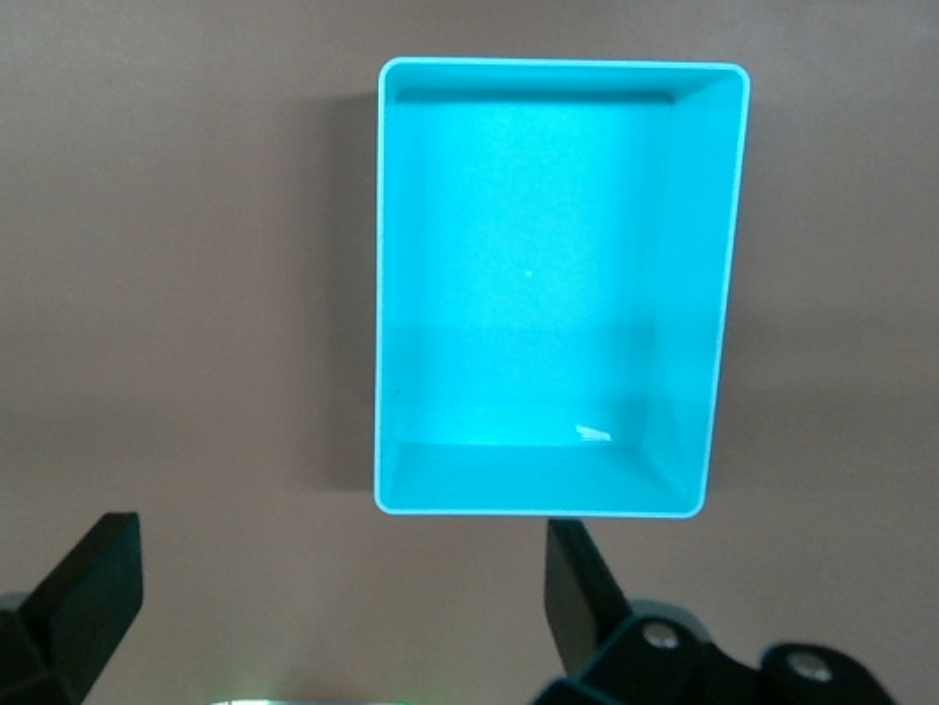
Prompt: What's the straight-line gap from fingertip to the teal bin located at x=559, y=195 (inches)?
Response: 16.8 in

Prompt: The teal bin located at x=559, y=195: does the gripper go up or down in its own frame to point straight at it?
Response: up

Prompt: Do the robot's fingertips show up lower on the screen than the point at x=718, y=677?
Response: no

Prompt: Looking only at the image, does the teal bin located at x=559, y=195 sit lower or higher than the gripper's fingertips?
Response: higher

